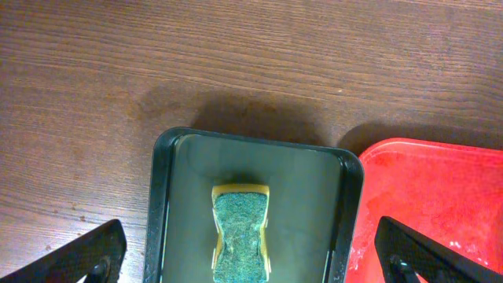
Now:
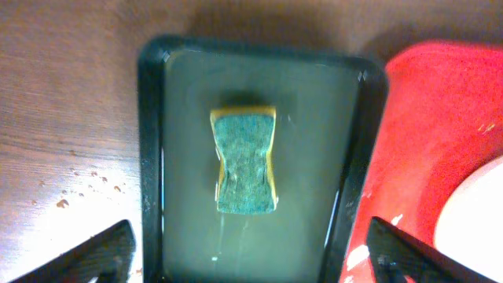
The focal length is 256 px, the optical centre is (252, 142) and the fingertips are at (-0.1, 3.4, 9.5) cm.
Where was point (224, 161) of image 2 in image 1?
[222, 233]
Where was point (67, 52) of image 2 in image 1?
[92, 131]
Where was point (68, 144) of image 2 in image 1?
[80, 210]
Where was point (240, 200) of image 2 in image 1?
[235, 271]
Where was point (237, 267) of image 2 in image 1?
out of view
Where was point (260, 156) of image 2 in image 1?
[255, 229]
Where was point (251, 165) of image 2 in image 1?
[246, 238]
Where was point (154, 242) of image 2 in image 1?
out of view
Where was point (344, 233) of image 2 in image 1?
out of view
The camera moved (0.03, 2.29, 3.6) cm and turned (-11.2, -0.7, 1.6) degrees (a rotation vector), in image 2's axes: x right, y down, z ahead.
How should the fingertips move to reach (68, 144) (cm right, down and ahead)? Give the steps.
Match in image 1: (80, 210)
Lens distortion: small
With the camera's turn undone = (80, 210) rotated by (11.2, 0.7, -1.6) degrees = (91, 163)
Disparity in x = 91 − 68 = 23 px
Pixels from centre = 91 − 252 = -161 px
Depth = (focal length × move right − pixels from centre × move ahead) ÷ disparity = (256 × 0.03 − (-161) × 3.6) ÷ 23 = (7.68 − (-579.6)) ÷ 23 = 587.28 ÷ 23 = 25.5 cm
Right of the camera ≈ -18.5 cm
Down from the camera ≈ 0.2 cm
From the fingertips = (right, down, depth) − fingertips = (-18.5, 0.2, 25.5) − (-0.1, 3.4, 9.5) = (-18.4, -3.2, 16.0) cm
Is that point where the fingertips would close? no
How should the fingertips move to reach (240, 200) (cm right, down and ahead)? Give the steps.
Match in image 1: (235, 271)
Lens distortion: small, but the parallax is too slight for a reliable depth
Depth by eye ≈ 23.0 cm
Right of the camera = (x − centre x) × depth ÷ focal length = (240 − 252) × 23.0 ÷ 256 = -1.1 cm
Down from the camera = (y − centre y) × depth ÷ focal length = (200 − 142) × 23.0 ÷ 256 = 5.2 cm
From the fingertips = (right, down, depth) − fingertips = (-1.1, 5.2, 23.0) − (-0.1, 3.4, 9.5) = (-1.0, 1.8, 13.5) cm
Is that point where the fingertips would close? no
